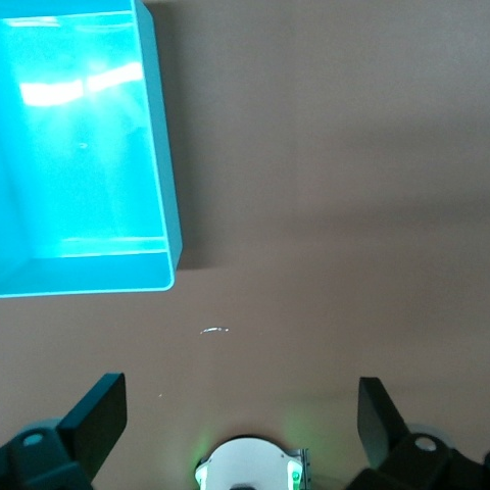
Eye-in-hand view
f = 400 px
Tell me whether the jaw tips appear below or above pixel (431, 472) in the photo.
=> In the photo, the jaw tips are above pixel (431, 472).
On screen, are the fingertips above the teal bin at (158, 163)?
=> No.
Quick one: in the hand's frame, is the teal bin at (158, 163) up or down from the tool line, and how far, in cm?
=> Move the gripper 13.1 cm up.
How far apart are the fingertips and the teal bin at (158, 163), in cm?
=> Close to 32.6 cm.
